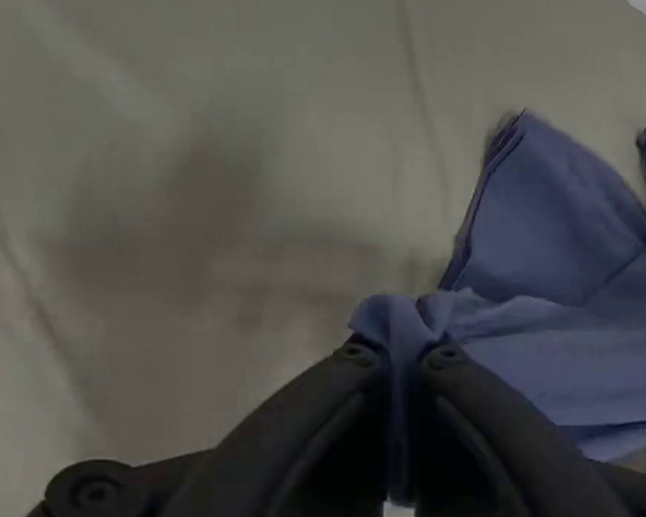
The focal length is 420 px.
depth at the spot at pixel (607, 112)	37.9 cm.
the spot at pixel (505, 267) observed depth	25.1 cm.
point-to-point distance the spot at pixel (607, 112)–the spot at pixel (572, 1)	27.4 cm.
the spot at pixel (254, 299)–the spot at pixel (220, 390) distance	4.5 cm.
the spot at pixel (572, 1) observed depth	49.2 cm.
